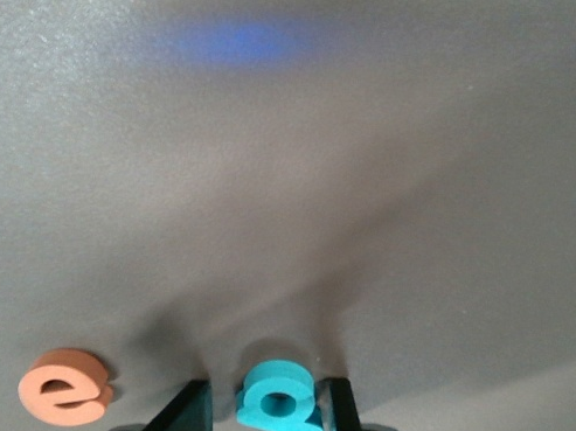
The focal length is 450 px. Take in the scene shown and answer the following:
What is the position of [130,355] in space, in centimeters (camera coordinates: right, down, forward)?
(-5.1, 4.6, 14.5)

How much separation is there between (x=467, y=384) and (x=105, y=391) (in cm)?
12.4

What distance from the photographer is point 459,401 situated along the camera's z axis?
157mm

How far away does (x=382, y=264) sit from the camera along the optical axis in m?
0.135

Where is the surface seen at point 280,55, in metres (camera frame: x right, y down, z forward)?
(-0.002, -0.039, 0.113)

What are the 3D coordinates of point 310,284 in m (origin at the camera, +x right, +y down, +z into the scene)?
(0.007, 0.021, 0.137)

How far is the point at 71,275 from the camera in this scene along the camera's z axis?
13.4cm

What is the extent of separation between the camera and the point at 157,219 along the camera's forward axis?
128mm

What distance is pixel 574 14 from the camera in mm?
110

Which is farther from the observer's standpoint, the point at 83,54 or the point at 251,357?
the point at 251,357

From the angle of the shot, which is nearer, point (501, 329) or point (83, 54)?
point (83, 54)

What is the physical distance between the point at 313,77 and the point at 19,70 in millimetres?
72

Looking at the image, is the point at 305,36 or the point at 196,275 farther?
the point at 196,275

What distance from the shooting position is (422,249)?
0.438 ft

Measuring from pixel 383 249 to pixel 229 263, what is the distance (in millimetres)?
46

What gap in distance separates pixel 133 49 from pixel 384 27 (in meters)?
0.061

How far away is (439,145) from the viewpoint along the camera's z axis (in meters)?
0.122

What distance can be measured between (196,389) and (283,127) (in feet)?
0.290

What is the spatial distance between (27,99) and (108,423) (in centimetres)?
11.0

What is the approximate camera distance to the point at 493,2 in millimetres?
109

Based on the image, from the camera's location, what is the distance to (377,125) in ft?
0.392
